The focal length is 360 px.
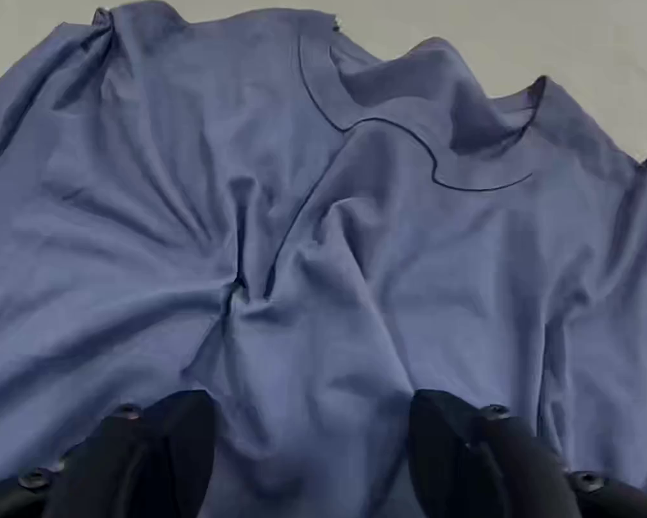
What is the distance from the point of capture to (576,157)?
0.639 feet

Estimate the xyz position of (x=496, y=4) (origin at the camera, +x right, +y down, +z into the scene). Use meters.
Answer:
(0.164, -0.230, 0.258)

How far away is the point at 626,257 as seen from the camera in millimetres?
178

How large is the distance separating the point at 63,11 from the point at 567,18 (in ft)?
1.59

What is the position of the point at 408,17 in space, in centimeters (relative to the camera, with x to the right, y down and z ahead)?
(6.4, -17.2, 21.9)

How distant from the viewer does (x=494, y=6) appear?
0.26 meters

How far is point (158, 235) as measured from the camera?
156mm

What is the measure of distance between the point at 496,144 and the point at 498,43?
10.0cm

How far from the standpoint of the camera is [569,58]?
237 mm

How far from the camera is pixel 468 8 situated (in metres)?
0.24

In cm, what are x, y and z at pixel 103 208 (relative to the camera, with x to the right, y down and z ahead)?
(-10.6, -2.3, 15.4)

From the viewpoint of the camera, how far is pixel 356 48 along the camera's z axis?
196mm

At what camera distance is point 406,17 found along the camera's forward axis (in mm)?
219

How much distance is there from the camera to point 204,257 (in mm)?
157
